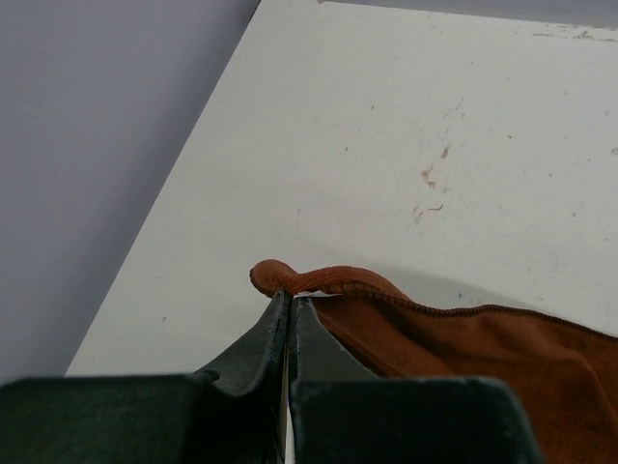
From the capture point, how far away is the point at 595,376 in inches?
12.38

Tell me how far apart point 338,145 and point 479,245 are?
0.186 meters

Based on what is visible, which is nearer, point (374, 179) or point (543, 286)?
point (543, 286)

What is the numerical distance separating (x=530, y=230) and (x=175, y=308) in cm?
36.6

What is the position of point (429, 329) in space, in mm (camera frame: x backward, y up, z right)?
(-345, -86, 105)

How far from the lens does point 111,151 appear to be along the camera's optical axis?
1.380ft

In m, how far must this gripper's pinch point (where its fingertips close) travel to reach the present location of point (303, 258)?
0.242

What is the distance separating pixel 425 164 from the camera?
402 mm

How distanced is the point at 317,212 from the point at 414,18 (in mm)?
289

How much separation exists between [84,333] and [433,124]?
468mm

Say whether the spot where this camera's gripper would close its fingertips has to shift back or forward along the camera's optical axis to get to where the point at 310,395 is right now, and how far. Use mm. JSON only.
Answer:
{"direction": "back", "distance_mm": 116}

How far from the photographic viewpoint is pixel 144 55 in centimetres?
42.7

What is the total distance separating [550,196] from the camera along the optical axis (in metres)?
0.365

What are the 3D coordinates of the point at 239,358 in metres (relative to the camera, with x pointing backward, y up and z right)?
(-0.084, -0.027, -0.017)

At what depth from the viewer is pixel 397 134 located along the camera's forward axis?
0.421 meters

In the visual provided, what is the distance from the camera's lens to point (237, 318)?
0.380m

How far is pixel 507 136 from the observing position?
1.299 feet

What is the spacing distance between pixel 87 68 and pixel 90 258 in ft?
0.668

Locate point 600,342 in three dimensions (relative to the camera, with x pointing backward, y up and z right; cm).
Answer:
(-31.0, -8.9, 23.7)

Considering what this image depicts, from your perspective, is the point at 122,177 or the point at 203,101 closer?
the point at 122,177

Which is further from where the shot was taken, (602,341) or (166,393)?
(602,341)

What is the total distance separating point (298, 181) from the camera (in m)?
0.424

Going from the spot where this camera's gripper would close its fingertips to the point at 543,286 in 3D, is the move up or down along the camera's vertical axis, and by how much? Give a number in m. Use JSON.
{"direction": "down", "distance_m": 0.022}

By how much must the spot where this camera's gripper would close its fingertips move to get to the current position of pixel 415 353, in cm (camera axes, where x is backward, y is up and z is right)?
(-19.2, -8.3, 9.9)

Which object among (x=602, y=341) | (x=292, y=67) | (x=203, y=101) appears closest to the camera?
(x=602, y=341)

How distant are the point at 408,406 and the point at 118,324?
0.440m

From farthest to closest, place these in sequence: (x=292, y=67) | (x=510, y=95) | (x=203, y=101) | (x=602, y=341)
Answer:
1. (x=203, y=101)
2. (x=292, y=67)
3. (x=510, y=95)
4. (x=602, y=341)
